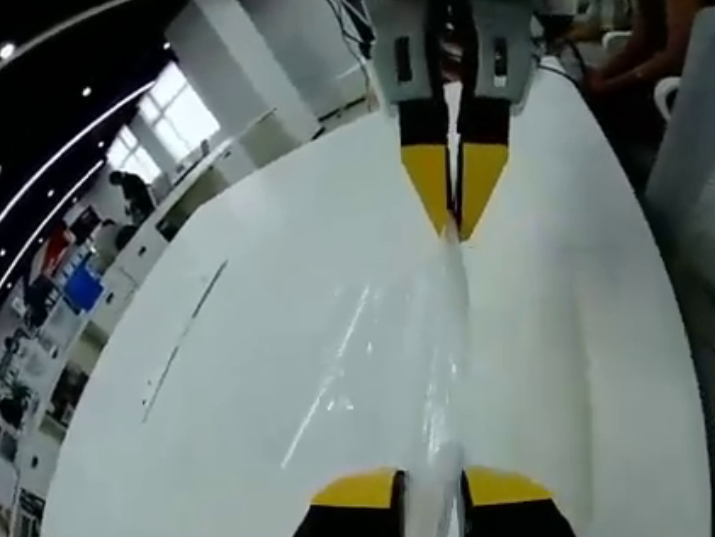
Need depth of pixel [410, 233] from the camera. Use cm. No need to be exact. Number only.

35

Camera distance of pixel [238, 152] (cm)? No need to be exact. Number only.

321

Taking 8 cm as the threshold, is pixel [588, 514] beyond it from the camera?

yes

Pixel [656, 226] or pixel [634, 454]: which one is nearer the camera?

pixel [634, 454]

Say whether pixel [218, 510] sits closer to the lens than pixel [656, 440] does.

no

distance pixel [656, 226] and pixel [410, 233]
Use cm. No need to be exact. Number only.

23

